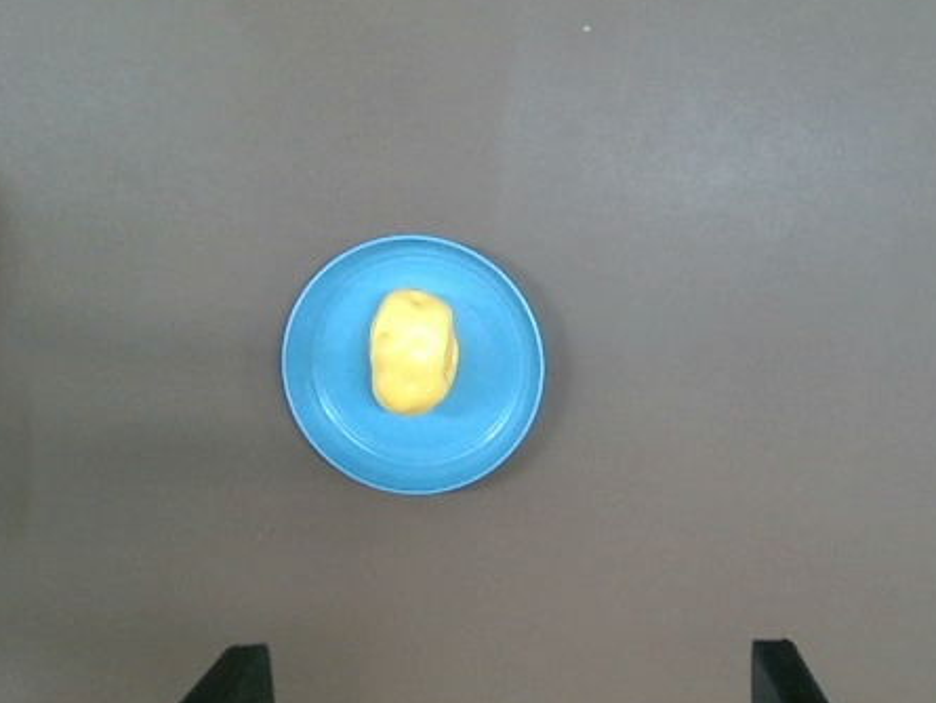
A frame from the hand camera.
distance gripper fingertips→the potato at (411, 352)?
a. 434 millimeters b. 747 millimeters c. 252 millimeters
a
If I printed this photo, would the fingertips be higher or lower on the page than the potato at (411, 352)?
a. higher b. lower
b
